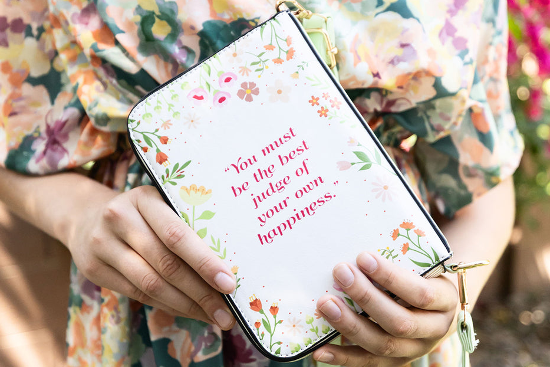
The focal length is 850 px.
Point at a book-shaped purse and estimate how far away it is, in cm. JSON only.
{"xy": [280, 182], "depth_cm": 56.8}
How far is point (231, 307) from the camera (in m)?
0.566
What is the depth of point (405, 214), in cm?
56.5
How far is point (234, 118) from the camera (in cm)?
57.1
